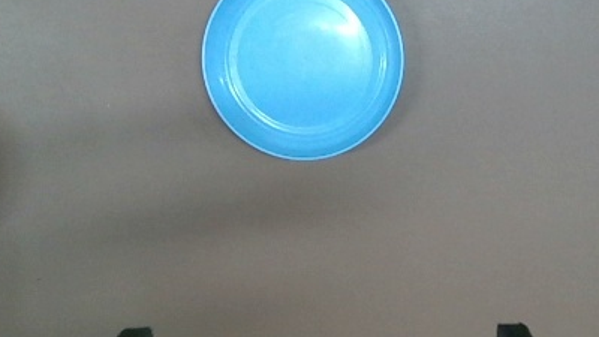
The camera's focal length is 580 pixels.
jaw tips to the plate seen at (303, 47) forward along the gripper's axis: 431 mm
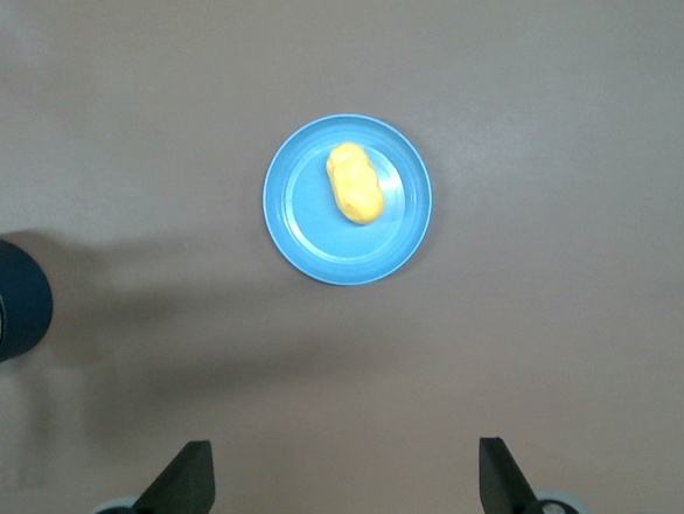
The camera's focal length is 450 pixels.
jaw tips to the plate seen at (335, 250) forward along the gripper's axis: 398 mm
